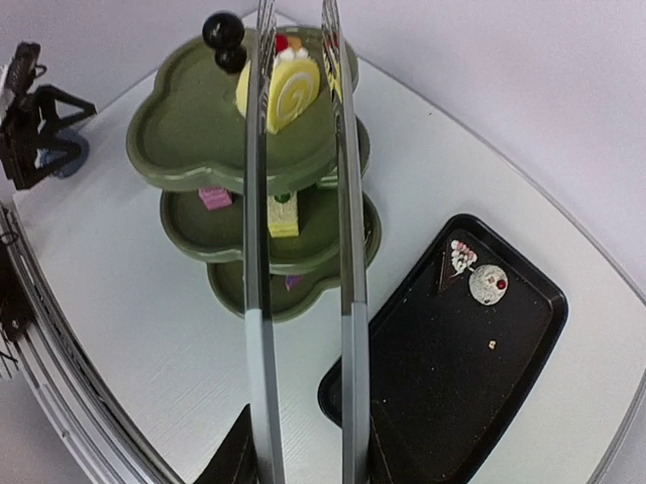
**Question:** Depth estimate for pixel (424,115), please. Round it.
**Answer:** 57 centimetres.

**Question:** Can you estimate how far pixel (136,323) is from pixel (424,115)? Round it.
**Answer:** 57 centimetres.

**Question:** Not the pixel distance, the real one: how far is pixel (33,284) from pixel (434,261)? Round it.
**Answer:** 64 centimetres.

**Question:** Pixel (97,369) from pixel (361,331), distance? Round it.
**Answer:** 49 centimetres.

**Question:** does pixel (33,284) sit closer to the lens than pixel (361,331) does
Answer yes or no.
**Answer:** No.

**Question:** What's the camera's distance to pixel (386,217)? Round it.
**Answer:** 50 centimetres.

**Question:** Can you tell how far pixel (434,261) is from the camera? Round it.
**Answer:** 47 centimetres.

